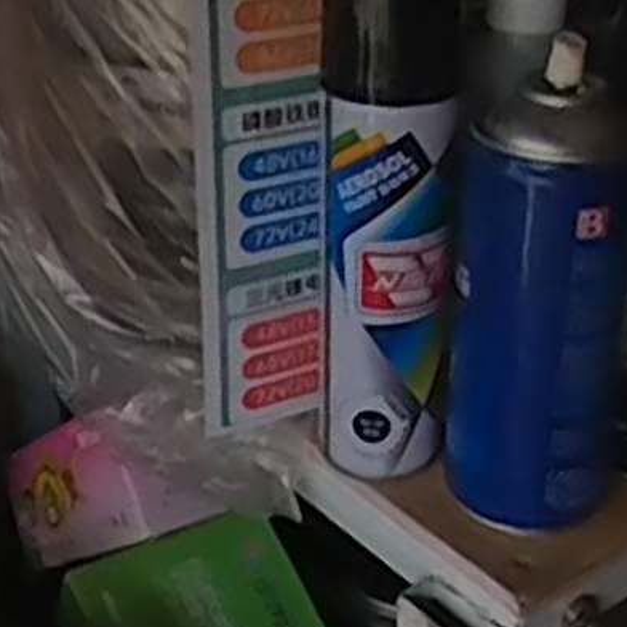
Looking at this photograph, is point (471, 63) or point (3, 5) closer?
point (471, 63)

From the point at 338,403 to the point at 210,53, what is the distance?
0.151 metres

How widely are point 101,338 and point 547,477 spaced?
22.0cm

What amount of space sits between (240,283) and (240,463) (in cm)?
9.7

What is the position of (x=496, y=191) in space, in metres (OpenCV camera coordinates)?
(0.064, -0.043, 0.431)

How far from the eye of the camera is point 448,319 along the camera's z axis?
18.93 inches

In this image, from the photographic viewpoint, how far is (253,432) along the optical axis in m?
0.548

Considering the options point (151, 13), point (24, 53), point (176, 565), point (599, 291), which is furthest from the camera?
point (176, 565)

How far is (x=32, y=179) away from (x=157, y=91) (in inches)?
4.05

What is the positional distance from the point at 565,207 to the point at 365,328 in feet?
0.327

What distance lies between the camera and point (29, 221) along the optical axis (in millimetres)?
575

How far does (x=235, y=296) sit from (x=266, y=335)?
2.6 cm

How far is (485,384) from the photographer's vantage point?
0.473 m

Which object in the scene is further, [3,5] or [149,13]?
[3,5]

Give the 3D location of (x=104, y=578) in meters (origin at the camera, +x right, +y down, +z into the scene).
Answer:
(-0.112, 0.142, 0.653)

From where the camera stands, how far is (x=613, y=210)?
1.373 feet

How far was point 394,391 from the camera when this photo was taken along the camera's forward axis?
491 millimetres

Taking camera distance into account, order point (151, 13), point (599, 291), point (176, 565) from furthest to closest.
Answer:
point (176, 565)
point (151, 13)
point (599, 291)

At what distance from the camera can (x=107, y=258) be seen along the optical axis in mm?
544

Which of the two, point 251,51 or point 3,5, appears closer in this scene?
point 251,51

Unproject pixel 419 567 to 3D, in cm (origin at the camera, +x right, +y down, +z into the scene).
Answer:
(4.3, 10.3, 49.8)

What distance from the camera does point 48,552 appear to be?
774 mm

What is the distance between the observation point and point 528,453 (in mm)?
469
